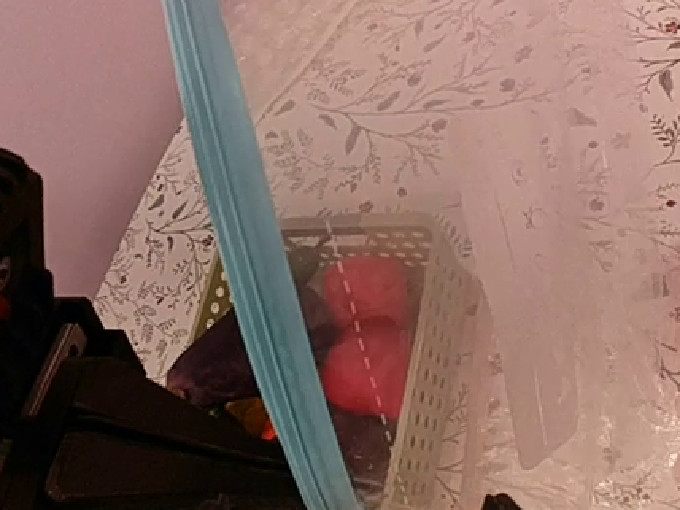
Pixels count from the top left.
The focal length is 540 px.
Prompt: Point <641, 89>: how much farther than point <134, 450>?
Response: 259mm.

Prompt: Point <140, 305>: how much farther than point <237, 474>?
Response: 508mm.

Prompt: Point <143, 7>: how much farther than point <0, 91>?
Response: 144mm.

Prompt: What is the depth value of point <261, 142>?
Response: Around 635mm.

